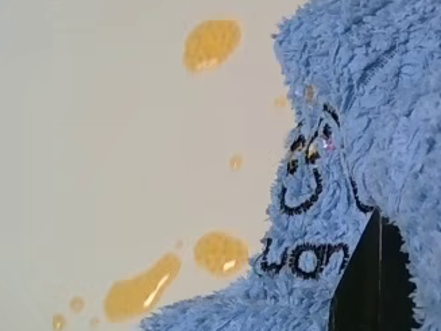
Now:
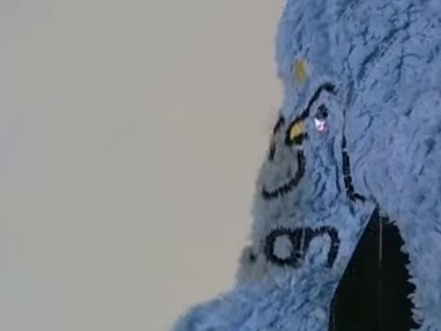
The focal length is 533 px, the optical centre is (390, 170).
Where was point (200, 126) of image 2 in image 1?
[67, 20]
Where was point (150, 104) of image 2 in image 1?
[35, 19]
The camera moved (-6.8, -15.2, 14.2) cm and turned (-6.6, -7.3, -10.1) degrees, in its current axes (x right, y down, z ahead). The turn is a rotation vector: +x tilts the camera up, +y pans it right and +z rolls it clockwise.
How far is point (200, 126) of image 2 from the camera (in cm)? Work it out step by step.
Match in image 1: (67, 20)
Lens distortion: small
Without the rotation = (67, 20) rotated by (6.6, 7.3, 10.1) degrees = (177, -85)
Parallax in y = -85 − 126 = -211 px
Pixels from centre = -85 − 170 = -255 px
Depth = (focal length × move down − pixels from centre × move ahead) / parallax = (533 × (-15.2) − (-255) × 14.2) / (-211) = (-8101.6 − (-3621)) / (-211) = -4480.6 / (-211) = 21.2 cm
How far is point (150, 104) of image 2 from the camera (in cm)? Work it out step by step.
Match in image 1: (35, 19)
Lens distortion: too large to triangulate
Depth ≈ 22.4 cm
